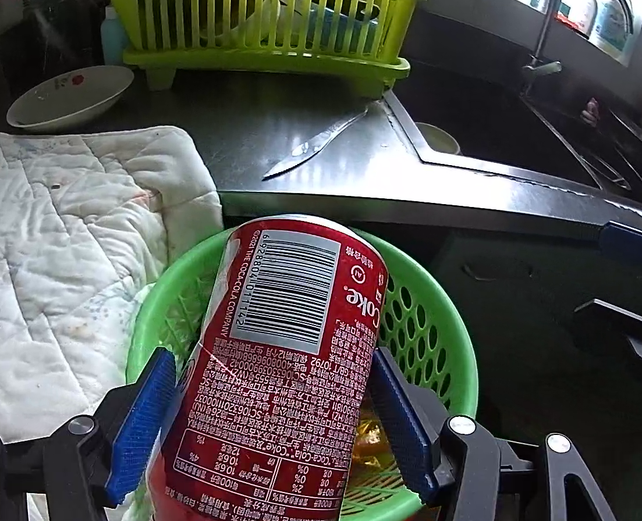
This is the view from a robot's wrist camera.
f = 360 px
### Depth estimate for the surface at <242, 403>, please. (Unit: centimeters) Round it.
8 centimeters

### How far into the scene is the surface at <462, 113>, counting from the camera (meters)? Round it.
0.74 meters

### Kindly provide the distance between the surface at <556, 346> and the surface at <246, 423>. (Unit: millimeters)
766 millimeters

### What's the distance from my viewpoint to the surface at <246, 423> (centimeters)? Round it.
8 centimeters

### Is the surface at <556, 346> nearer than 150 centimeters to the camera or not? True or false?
True

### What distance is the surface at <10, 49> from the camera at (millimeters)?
351 millimeters

